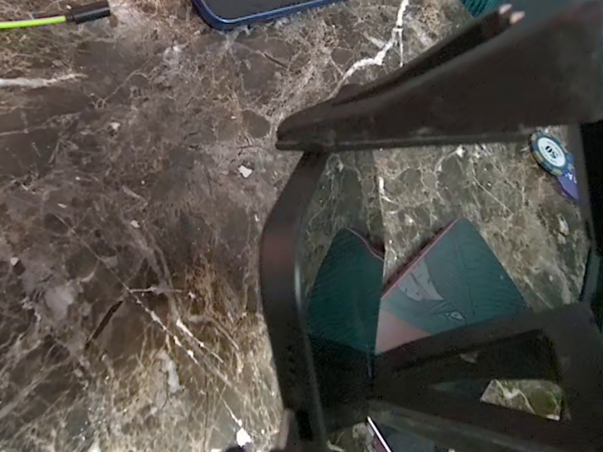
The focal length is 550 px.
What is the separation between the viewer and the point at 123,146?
245 mm

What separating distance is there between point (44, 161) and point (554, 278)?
0.34 m

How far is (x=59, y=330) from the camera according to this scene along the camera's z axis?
0.669 ft

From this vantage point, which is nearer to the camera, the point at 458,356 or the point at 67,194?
the point at 458,356

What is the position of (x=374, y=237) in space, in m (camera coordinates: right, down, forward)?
(0.021, 0.002, 0.168)

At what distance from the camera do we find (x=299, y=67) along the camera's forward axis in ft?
1.10

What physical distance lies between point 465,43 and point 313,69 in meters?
0.20

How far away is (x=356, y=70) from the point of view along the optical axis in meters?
0.37

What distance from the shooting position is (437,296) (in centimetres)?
32.2

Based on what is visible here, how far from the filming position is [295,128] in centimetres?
13.8

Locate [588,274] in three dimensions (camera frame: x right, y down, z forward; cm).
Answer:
(21.3, 3.1, 43.3)

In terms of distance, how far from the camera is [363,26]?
15.36 inches

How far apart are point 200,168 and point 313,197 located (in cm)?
16.0

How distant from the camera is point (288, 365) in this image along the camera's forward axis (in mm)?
103

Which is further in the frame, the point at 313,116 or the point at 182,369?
the point at 182,369

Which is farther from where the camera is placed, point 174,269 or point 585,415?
point 174,269

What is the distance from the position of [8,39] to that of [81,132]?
0.163 feet

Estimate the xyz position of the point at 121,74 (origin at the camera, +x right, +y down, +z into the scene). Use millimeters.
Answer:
(-88, -69, 257)

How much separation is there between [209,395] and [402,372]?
91 millimetres

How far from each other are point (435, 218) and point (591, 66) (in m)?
0.26

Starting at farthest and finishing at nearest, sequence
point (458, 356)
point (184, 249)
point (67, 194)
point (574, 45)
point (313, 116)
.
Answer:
point (184, 249)
point (67, 194)
point (458, 356)
point (313, 116)
point (574, 45)

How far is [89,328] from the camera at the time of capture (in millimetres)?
211

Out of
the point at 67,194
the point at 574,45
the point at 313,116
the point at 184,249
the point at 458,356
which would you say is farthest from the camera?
the point at 184,249
